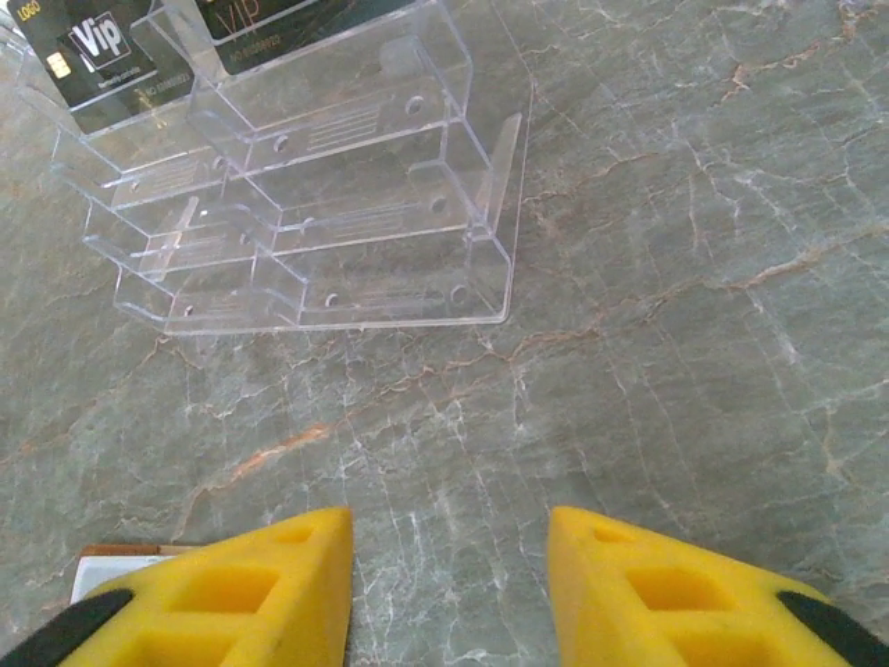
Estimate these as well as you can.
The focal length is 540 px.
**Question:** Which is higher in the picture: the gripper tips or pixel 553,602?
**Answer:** the gripper tips

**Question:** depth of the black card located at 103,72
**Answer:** about 22.1 centimeters

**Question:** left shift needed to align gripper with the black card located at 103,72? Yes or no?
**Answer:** yes

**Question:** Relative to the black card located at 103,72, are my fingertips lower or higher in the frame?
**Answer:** lower

